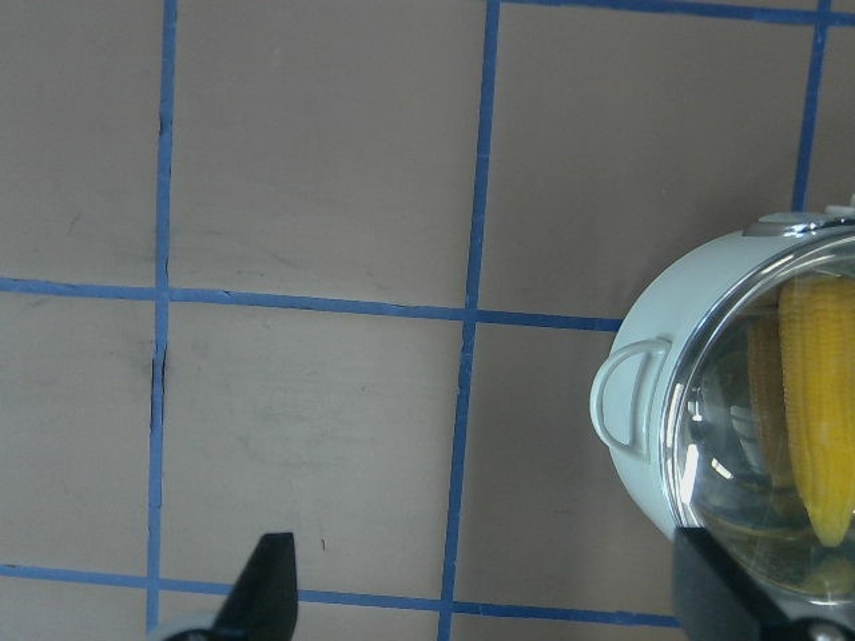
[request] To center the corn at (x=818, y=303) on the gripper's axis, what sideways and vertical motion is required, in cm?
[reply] Right by 22.9 cm, then up by 4.5 cm.
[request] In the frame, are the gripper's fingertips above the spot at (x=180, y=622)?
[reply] Yes.
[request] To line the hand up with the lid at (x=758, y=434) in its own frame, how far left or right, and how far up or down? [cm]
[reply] Right by 22.1 cm, then down by 5.2 cm.
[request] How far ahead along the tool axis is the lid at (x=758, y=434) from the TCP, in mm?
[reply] 275 mm.
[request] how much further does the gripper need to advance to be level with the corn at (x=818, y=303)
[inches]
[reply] 9.0 in.
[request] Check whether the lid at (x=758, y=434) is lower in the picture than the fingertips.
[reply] No.
